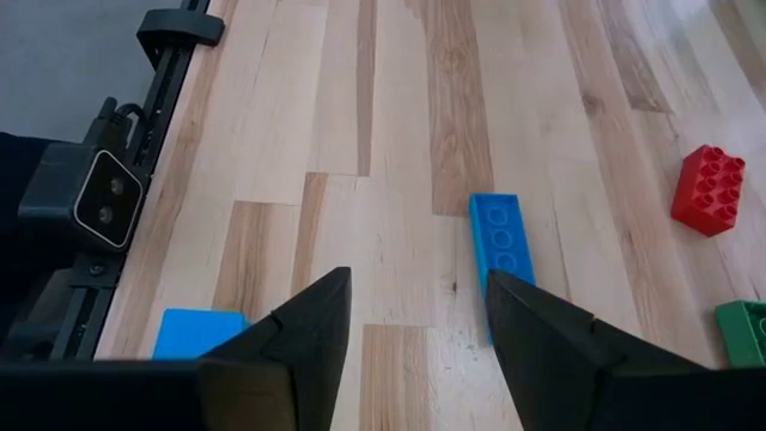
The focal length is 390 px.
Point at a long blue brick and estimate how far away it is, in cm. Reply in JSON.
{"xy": [503, 244], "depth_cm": 24.9}
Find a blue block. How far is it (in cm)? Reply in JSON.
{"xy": [198, 333], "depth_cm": 18.6}
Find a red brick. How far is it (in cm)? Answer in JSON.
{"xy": [706, 188], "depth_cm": 27.8}
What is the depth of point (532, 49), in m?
0.350
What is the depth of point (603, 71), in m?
0.349
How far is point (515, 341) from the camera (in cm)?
8.6
